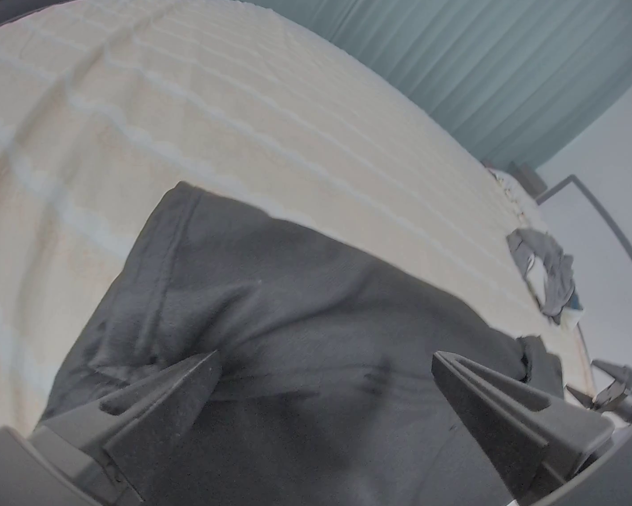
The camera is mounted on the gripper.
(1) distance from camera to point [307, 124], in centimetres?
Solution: 25.8 cm
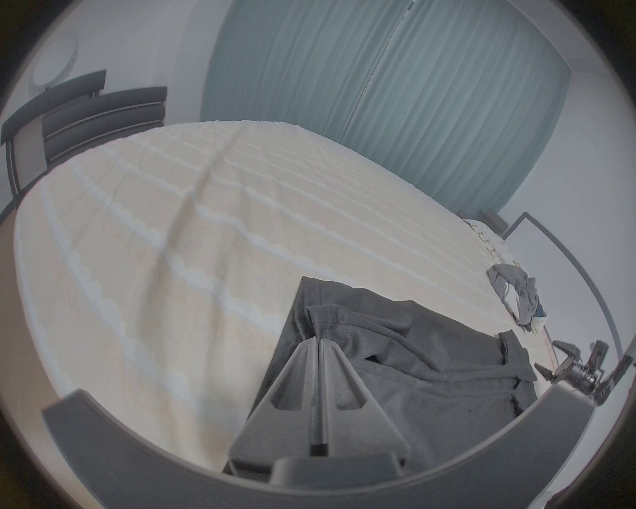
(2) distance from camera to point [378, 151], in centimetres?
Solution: 129.6 cm
